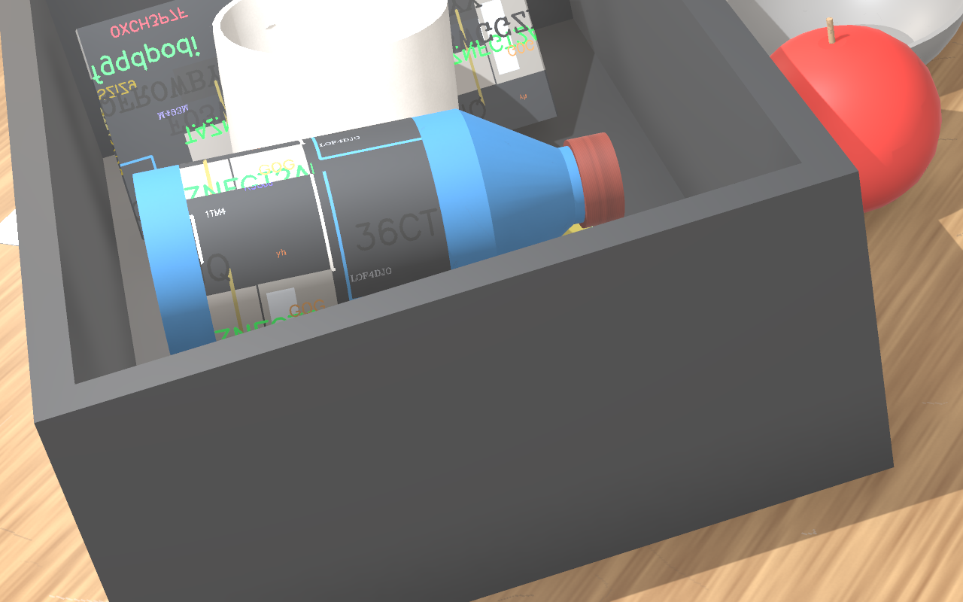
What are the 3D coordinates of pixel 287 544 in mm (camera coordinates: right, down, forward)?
(-62, 77, 671)

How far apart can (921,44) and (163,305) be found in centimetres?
36.9

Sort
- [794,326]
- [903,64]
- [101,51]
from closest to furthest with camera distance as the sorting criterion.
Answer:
[794,326] < [903,64] < [101,51]

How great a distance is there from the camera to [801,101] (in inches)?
26.91

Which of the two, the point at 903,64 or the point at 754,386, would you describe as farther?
the point at 903,64

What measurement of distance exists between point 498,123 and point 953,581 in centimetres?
32.5

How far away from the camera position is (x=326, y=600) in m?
0.69

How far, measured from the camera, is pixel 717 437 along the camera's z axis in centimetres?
68.8

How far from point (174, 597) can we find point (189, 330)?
0.09 meters

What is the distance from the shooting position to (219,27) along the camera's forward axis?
0.80 meters

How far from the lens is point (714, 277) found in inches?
25.73

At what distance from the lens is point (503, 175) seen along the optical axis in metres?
0.67

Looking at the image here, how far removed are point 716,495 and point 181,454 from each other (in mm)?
180

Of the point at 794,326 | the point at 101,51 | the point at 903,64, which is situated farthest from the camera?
the point at 101,51

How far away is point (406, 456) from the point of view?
0.66 metres

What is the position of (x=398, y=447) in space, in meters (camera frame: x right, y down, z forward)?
(-0.026, 0.046, 0.661)

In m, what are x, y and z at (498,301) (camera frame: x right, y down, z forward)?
(0.005, 0.000, 0.640)

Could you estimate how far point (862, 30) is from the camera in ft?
2.68

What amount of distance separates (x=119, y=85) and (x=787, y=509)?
35.0 centimetres

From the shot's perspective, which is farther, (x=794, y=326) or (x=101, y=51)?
(x=101, y=51)

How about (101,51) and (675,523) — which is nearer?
(675,523)

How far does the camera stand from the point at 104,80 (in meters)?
0.89

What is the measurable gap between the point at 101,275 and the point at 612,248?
0.26 metres
